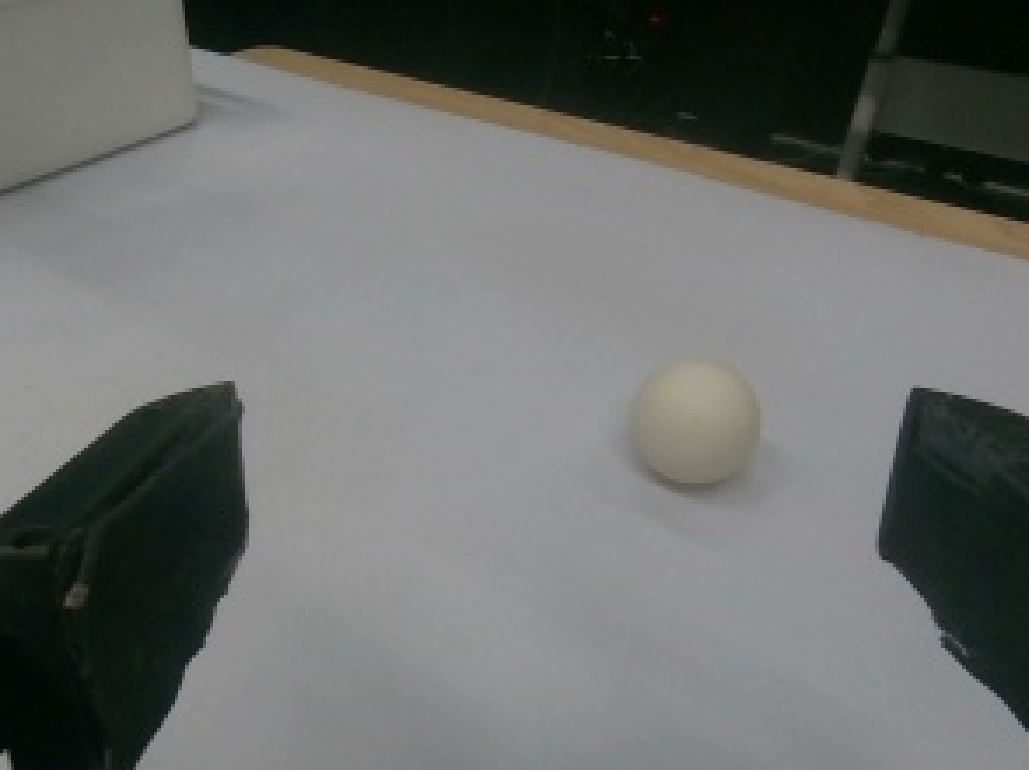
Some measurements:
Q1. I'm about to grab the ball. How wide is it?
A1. 1.5 inches

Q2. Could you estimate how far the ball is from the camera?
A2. That's 9.0 inches.

